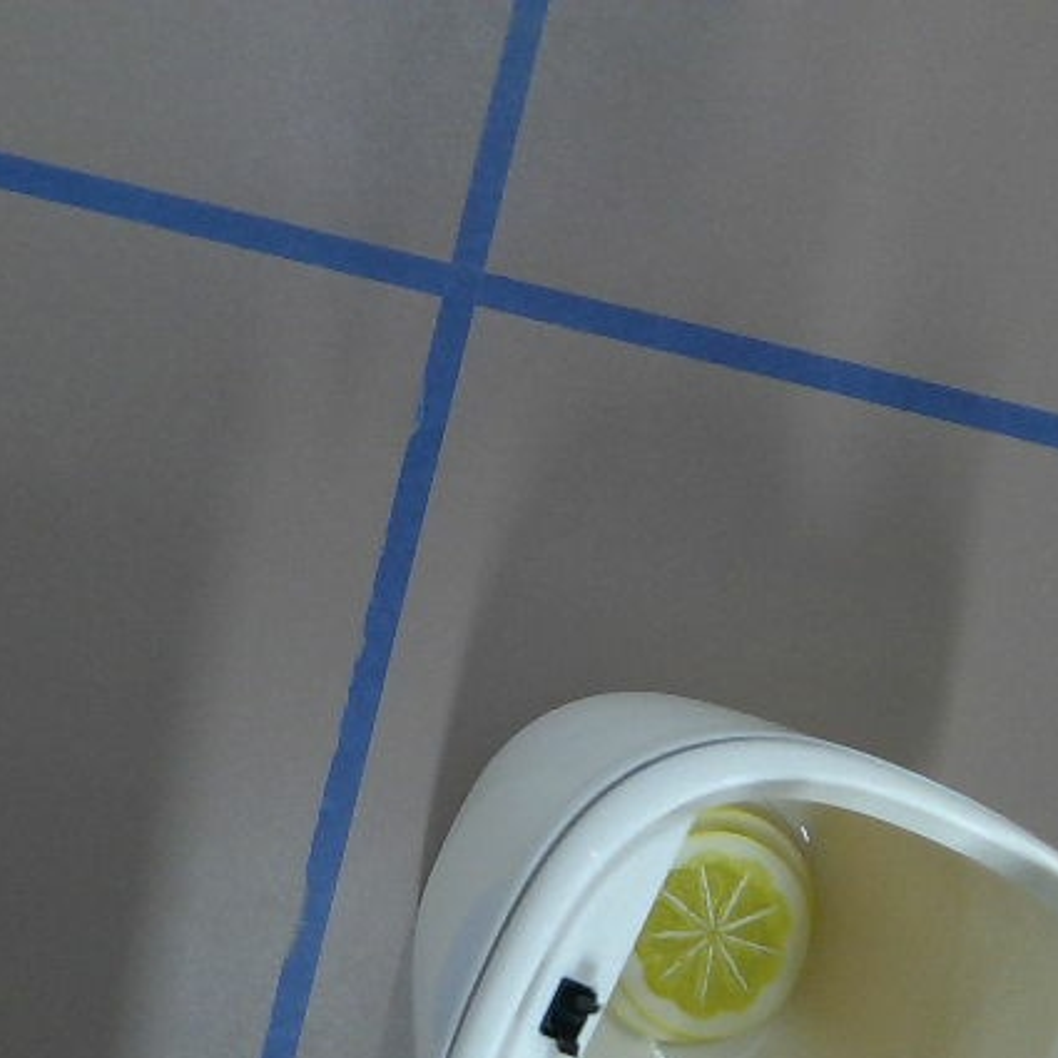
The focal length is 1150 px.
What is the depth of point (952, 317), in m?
0.350
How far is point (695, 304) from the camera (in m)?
0.346
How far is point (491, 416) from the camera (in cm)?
34.5
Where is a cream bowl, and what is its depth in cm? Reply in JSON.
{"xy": [912, 972], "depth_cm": 30.8}
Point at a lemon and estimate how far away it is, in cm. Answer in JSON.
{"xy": [720, 927], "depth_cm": 33.8}
